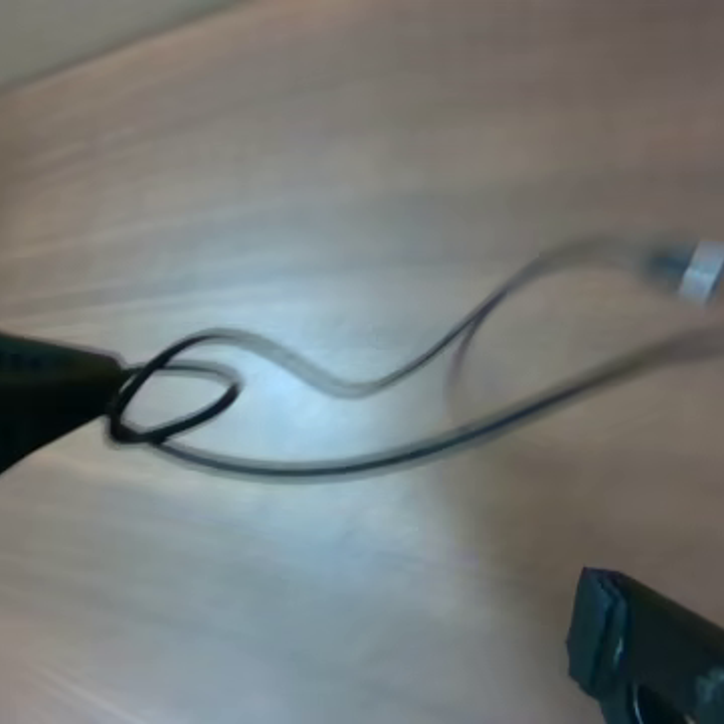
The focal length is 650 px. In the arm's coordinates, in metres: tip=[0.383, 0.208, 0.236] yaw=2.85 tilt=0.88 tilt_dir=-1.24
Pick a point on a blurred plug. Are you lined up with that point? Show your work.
Blurred plug: pixel (700, 268)
Spot straight below the gripper: (592, 554)
Offset right in the image: about 0.057 m
Offset up in the image: about 0.125 m
Image right, in the arm's axes = (cos(yaw), sin(yaw)) = (cos(2.85), sin(2.85)) = (-0.958, 0.287)
Image up, in the arm's axes = (-sin(yaw), cos(yaw)) = (-0.287, -0.958)
Move = offset right * image right + offset up * image up = 0.057 * (-0.958, 0.287) + 0.125 * (-0.287, -0.958) = (-0.090, -0.103) m
Goal = tip + move = (0.383, 0.208) + (-0.090, -0.103) = (0.293, 0.105) m
Length of the move = sqrt((-0.090)^2 + (-0.103)^2) = 0.137 m
Lined up (within 0.02 m)? 0.137 >= 0.02, so no
